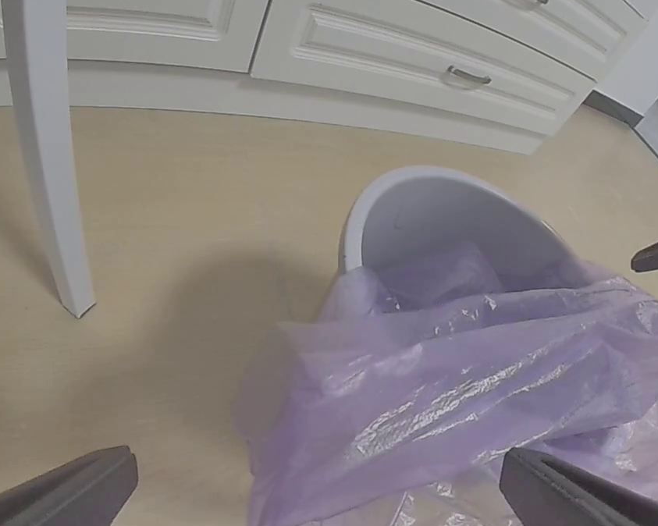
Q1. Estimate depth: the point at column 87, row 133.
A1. 49.8 centimeters

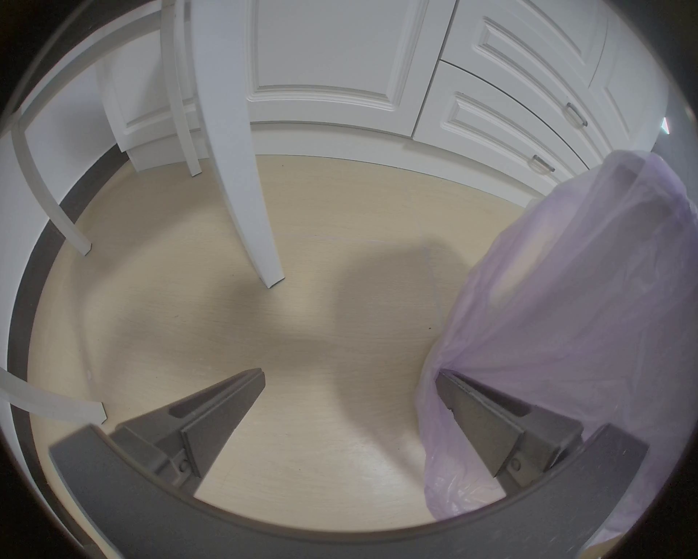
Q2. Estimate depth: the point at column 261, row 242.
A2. 16.3 centimeters

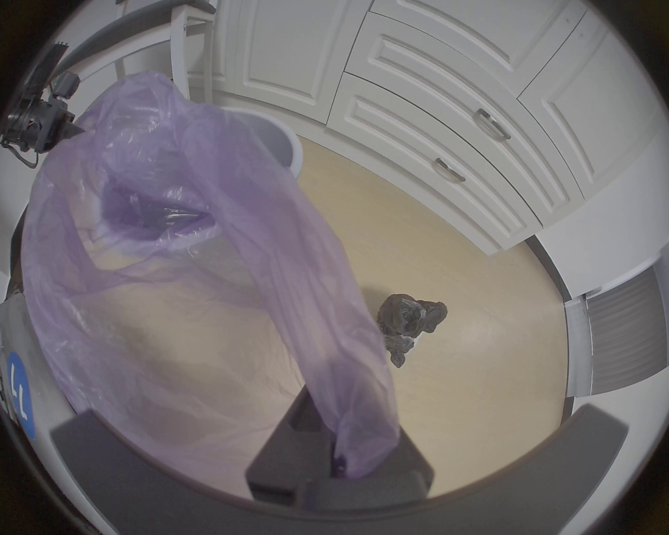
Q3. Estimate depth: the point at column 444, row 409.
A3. 33.5 centimeters

